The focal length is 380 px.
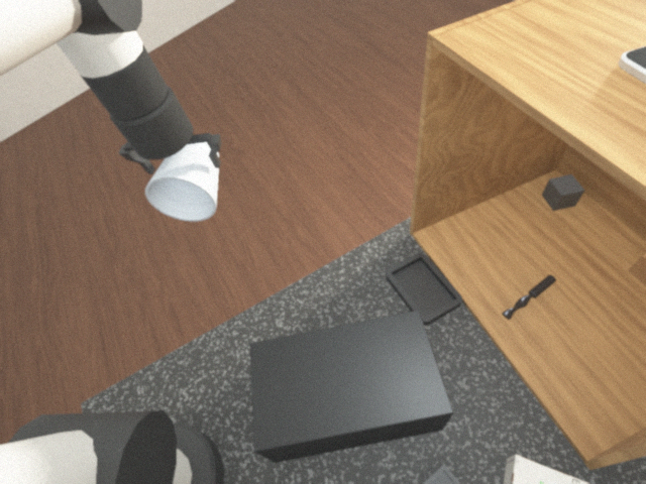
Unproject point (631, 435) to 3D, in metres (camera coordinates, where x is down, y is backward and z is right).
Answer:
(0.201, -0.401, 0.321)

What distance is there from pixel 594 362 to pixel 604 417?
0.200 feet

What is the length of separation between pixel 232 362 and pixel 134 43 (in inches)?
15.08

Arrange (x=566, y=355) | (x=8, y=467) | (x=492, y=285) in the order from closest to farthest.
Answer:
(x=8, y=467), (x=566, y=355), (x=492, y=285)

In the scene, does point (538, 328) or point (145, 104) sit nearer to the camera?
point (145, 104)

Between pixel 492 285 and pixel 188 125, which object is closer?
pixel 188 125

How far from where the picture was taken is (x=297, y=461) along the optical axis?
1.417 feet

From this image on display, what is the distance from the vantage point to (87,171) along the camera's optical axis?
225.2 centimetres

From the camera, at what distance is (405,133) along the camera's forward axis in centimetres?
210.0

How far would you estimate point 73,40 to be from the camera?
1.123 ft

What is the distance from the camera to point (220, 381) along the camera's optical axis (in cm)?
49.6

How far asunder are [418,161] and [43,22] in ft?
1.237

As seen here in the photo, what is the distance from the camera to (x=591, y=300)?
1.606ft

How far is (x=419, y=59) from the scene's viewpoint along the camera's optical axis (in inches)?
98.68

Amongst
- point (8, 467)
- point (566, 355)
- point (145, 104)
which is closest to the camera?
point (8, 467)

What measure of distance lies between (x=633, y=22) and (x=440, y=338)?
368 millimetres

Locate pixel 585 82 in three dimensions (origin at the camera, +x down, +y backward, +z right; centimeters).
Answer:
(-11.8, -28.4, 19.4)

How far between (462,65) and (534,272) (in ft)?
1.055

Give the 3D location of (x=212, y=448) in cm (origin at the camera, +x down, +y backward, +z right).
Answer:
(22.9, -42.7, -12.3)

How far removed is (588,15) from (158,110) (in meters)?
0.423

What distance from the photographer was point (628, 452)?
0.328 meters

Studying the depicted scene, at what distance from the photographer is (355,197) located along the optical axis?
6.140 feet
